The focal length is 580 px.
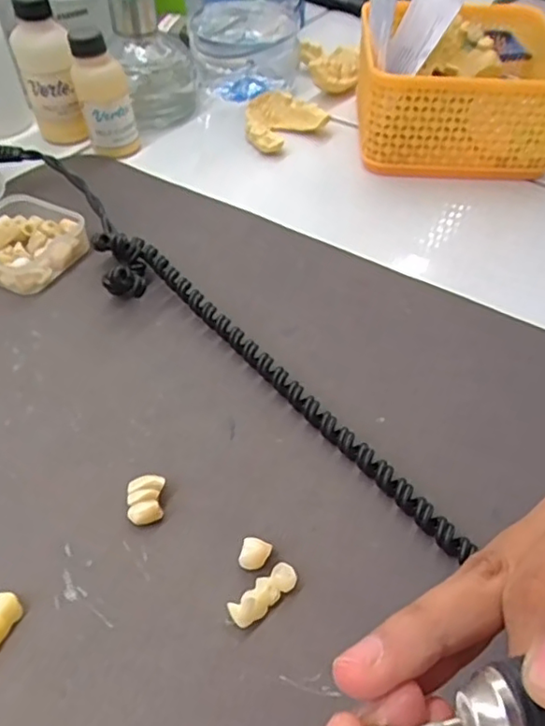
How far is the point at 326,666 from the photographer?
0.19 m

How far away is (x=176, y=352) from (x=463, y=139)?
23.4 centimetres

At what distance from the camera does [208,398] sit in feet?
0.87

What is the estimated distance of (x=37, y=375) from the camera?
27.7 cm

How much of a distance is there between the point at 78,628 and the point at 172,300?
16.2 centimetres

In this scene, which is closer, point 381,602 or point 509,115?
point 381,602

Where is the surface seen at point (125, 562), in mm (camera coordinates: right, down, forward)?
(-53, 72, 210)

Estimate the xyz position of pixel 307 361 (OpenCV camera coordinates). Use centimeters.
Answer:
(1.7, -0.1, 27.8)

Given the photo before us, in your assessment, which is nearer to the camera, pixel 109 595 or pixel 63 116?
pixel 109 595

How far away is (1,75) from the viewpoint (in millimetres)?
408

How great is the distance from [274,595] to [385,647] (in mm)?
94

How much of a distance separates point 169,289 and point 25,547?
144mm

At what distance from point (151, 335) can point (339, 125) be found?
9.72 inches

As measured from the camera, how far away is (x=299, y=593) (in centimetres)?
20.5

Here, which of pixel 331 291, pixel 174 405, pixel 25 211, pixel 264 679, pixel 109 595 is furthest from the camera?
pixel 25 211

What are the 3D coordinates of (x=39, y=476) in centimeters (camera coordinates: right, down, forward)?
(-9.2, 4.6, 23.5)

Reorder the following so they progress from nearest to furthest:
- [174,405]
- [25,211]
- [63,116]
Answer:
[174,405] < [25,211] < [63,116]

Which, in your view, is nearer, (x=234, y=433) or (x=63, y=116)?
(x=234, y=433)

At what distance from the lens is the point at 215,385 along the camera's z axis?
0.888 ft

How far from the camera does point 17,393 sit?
270 mm

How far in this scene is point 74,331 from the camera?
297mm

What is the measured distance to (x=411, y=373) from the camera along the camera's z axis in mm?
273
